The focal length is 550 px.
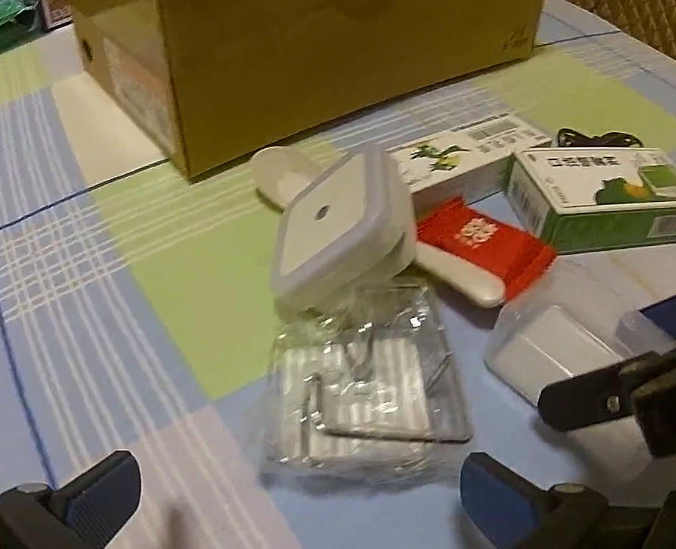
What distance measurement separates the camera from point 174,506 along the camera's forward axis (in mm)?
178

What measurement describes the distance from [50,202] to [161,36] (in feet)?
0.41

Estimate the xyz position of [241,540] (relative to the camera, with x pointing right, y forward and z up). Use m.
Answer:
(-0.033, 0.170, -0.091)

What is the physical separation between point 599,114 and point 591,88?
4.9 cm

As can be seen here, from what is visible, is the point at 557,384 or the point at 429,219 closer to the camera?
the point at 557,384

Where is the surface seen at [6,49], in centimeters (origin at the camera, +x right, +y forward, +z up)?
(-33.8, 46.0, 24.5)

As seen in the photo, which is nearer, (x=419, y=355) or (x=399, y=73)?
(x=419, y=355)

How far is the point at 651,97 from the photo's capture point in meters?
0.43

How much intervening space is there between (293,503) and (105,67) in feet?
1.07

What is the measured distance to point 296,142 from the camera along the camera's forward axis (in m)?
0.34

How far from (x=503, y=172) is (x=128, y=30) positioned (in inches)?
9.00

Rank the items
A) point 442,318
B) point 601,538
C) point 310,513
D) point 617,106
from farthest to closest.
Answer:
point 617,106, point 442,318, point 310,513, point 601,538

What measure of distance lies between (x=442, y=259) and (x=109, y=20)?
9.84 inches

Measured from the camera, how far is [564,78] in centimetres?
43.1

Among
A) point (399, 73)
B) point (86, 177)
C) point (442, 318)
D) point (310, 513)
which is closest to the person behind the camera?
point (310, 513)

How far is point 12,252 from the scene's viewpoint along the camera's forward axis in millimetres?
266

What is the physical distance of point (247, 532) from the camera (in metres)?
0.17

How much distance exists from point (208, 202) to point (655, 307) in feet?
0.77

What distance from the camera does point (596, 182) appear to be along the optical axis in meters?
0.27

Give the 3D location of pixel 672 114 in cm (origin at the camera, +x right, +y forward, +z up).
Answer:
(29.9, 40.9, 14.9)

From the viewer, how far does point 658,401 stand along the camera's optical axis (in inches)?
5.20

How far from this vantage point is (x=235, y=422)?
20.3 centimetres

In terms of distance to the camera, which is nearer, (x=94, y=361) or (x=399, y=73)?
(x=94, y=361)
